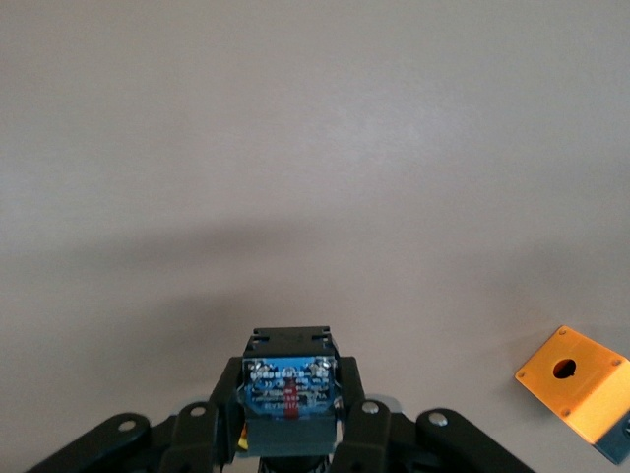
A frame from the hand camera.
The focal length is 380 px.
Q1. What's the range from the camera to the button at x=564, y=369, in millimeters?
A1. 337

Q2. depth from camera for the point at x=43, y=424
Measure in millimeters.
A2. 363

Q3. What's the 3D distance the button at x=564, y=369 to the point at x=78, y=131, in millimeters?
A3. 476

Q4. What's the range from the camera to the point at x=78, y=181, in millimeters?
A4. 332

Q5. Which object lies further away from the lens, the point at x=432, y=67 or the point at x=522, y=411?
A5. point at x=522, y=411

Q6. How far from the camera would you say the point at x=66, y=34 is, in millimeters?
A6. 314

